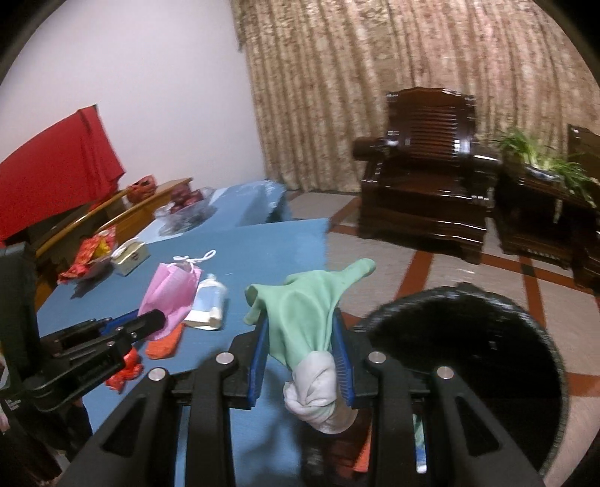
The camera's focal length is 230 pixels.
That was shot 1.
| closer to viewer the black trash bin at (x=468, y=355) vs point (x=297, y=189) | the black trash bin at (x=468, y=355) |
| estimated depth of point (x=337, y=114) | 1.85 m |
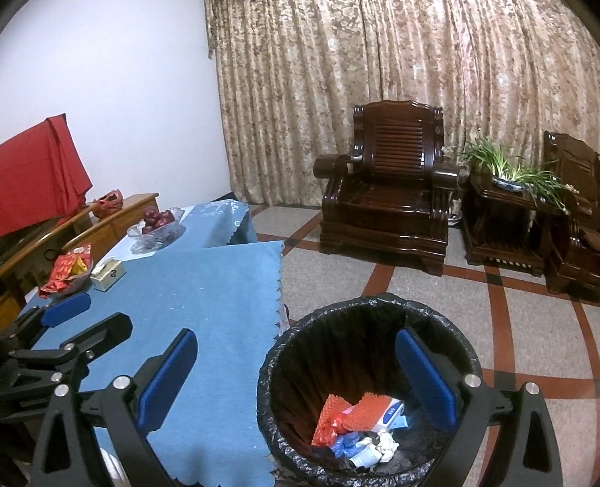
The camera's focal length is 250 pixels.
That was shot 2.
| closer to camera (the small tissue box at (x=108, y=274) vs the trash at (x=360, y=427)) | the trash |
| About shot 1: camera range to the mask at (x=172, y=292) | 0.18 m |
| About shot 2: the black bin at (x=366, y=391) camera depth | 0.48 m |
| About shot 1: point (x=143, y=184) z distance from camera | 1.27 m |
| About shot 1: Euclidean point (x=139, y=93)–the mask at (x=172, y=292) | 2.08 m |
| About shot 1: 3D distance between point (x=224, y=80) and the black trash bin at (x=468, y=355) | 2.75 m |
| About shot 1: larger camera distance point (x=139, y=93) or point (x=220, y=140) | point (x=220, y=140) |
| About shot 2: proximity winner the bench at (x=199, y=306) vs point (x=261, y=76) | the bench at (x=199, y=306) |
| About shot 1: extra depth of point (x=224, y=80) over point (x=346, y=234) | 0.29 m |
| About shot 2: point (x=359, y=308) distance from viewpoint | 0.43 m |
